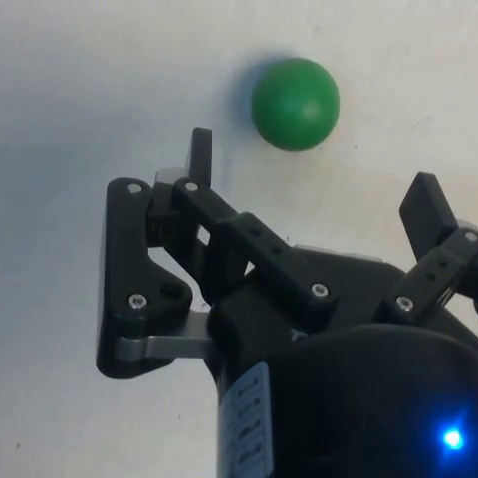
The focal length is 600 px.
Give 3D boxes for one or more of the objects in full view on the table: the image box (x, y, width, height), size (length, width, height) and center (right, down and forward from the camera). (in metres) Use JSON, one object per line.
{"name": "green ball", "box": [252, 58, 88, 93], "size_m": [0.040, 0.038, 0.042], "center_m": [0.026, -0.071, 0.301]}

